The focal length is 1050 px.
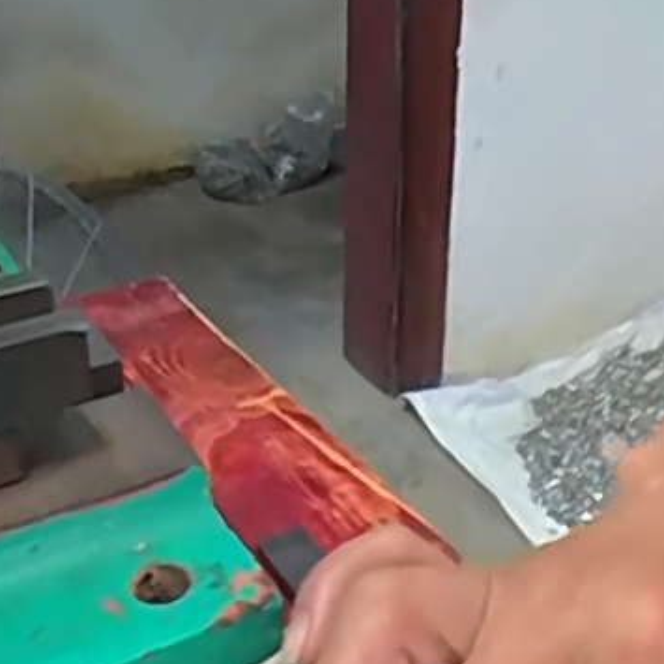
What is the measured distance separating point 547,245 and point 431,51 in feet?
1.564

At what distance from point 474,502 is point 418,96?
24.76 inches

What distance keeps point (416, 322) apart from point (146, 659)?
1.622 meters

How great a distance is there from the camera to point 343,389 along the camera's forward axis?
1.896m

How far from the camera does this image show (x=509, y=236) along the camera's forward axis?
1.826 m

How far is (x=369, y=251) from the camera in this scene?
1832mm

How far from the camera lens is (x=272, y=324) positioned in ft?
7.111

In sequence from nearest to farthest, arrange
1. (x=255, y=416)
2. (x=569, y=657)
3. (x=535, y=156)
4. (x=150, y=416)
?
(x=569, y=657) → (x=150, y=416) → (x=255, y=416) → (x=535, y=156)

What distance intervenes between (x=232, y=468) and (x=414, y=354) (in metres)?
1.487

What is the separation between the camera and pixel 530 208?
1832mm

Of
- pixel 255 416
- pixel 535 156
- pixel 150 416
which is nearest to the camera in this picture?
pixel 150 416

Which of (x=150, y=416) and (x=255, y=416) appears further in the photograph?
(x=255, y=416)

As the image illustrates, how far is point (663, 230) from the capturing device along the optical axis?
2.050 m

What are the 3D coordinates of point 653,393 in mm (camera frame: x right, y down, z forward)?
(577, 108, 1934)

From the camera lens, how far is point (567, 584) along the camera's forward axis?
0.223 m

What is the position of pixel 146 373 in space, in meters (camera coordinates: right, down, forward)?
(-0.084, 0.018, 0.476)

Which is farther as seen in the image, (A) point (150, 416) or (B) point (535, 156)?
(B) point (535, 156)

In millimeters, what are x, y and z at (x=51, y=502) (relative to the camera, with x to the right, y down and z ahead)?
(-74, 45, 279)

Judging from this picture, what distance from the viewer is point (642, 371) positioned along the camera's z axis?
199.8cm

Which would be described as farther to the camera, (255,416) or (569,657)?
(255,416)

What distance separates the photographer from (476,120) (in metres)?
1.667

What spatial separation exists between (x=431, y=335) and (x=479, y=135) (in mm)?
369

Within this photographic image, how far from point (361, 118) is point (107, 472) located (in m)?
1.496
